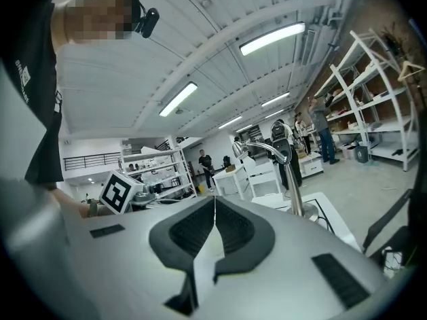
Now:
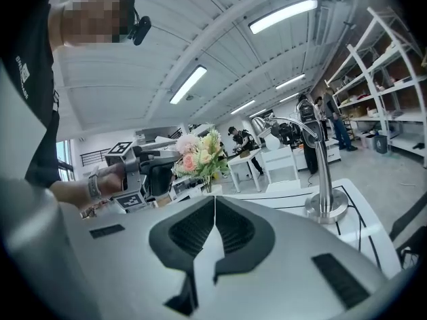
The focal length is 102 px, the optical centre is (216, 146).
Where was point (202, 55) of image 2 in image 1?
[194, 72]
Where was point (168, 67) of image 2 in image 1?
[161, 81]
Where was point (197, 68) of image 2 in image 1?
[188, 84]
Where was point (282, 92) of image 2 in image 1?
[268, 109]
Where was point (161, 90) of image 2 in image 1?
[152, 102]
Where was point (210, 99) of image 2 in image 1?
[199, 113]
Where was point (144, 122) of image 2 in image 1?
[132, 131]
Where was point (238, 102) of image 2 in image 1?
[226, 118]
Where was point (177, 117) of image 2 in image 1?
[165, 129]
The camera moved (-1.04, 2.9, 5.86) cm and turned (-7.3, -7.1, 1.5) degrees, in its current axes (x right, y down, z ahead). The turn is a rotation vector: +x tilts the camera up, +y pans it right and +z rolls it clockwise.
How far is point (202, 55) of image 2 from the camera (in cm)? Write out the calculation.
In image 1: (194, 72)
Lens distortion: too large to triangulate
Depth ≈ 161.1 cm
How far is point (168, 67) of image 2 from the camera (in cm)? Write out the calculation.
In image 1: (161, 81)
Lens distortion: too large to triangulate
Depth ≈ 160.2 cm
